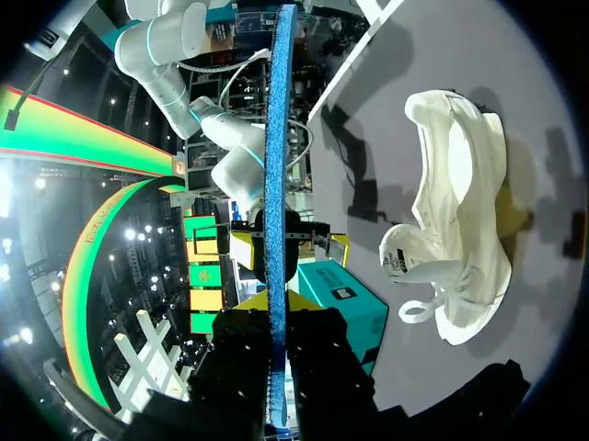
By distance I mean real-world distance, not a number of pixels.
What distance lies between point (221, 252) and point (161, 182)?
13.580 ft

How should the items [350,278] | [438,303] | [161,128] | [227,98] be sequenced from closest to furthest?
[438,303], [350,278], [227,98], [161,128]

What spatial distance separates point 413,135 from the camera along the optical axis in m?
0.258

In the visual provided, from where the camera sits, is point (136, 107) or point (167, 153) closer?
point (136, 107)

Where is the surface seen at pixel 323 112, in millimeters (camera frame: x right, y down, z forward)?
(143, -412, 665)

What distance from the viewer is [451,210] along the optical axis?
17.1 cm

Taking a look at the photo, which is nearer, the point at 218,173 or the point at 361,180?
the point at 218,173

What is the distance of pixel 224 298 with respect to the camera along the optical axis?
260.35 inches

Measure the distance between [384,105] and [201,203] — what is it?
23.031 feet

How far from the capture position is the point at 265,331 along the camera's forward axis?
0.078 meters

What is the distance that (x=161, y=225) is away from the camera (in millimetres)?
5852

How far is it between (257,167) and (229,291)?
7.199m

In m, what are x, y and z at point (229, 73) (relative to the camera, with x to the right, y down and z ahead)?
(-0.725, -1.867, 1.897)

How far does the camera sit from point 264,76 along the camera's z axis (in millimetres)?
1993

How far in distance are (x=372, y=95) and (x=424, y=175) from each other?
30.1 cm

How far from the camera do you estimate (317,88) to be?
2.304 m

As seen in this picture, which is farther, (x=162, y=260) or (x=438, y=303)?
(x=162, y=260)

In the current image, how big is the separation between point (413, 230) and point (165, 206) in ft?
24.410

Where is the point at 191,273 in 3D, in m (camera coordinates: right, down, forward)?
(-3.525, 2.033, 6.480)

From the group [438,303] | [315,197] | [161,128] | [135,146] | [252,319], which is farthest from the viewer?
[161,128]

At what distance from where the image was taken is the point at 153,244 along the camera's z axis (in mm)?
5288

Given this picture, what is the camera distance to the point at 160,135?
5391mm

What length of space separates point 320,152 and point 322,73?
2.222 metres
